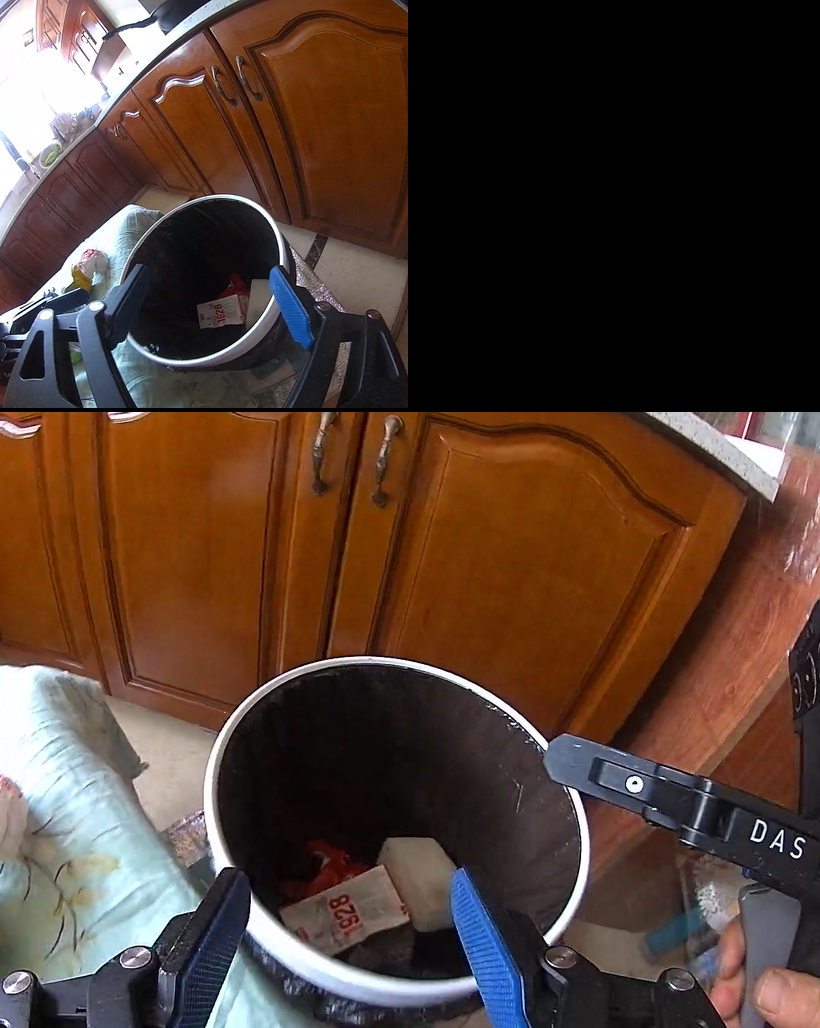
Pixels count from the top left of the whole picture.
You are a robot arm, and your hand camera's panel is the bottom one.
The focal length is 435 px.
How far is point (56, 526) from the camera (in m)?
0.54
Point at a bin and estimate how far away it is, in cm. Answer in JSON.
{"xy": [568, 809], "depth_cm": 22.5}
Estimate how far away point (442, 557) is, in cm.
46.8
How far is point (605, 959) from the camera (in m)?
0.67
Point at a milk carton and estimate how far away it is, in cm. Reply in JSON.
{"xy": [348, 913], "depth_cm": 29.0}
